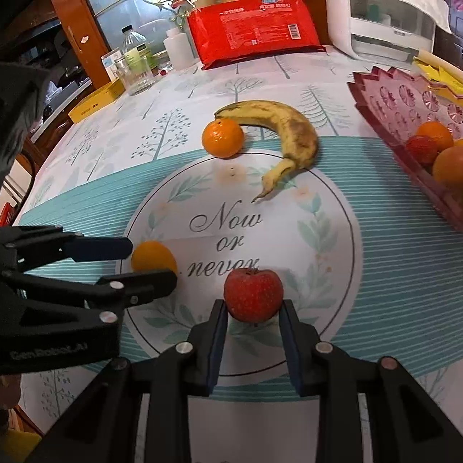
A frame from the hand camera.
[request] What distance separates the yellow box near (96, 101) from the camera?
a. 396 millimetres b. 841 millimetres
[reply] a
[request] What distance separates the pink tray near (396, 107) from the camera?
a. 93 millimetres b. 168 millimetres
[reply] b
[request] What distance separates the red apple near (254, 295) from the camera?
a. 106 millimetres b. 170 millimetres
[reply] a
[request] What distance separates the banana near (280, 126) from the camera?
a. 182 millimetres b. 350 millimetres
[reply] a
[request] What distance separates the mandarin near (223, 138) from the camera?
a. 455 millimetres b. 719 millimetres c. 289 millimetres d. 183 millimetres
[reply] d
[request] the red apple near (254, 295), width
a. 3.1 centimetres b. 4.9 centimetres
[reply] a
